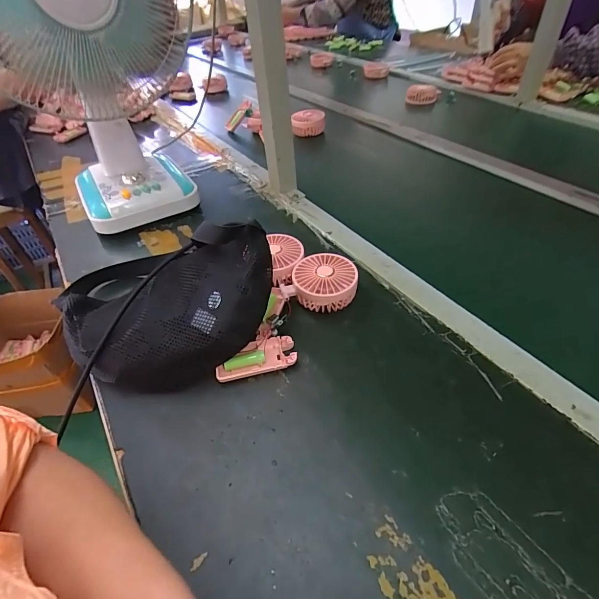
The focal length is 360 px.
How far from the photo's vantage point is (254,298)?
1.273 feet

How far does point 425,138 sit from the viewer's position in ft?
2.569

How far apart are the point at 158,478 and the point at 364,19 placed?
159.9cm

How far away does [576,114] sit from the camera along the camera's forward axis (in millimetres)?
767

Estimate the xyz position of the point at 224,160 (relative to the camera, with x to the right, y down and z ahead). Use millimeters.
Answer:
(-174, -324, 838)

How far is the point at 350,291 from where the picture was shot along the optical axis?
1.509 ft

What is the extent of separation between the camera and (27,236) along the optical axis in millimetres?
1697

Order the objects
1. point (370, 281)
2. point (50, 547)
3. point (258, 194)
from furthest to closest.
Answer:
point (258, 194)
point (370, 281)
point (50, 547)

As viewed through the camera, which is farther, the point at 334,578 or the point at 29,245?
the point at 29,245

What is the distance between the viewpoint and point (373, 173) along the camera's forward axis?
867mm

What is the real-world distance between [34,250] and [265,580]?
1953mm

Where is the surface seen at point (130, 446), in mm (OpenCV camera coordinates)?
(-174, 151, 369)

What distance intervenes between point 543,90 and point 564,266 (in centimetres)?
52.1

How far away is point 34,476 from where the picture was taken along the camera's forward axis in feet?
0.889

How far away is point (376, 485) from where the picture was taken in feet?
1.085

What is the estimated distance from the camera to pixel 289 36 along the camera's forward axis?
5.092 feet

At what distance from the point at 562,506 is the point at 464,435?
0.089 meters

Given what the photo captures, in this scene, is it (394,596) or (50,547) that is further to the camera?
(394,596)

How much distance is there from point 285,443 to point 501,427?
217mm

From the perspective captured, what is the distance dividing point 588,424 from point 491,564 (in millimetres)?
169

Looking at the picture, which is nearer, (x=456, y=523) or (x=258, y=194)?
(x=456, y=523)

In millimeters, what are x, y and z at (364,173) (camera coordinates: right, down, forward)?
(161, -309, 885)

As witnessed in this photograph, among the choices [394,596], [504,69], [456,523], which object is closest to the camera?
[394,596]
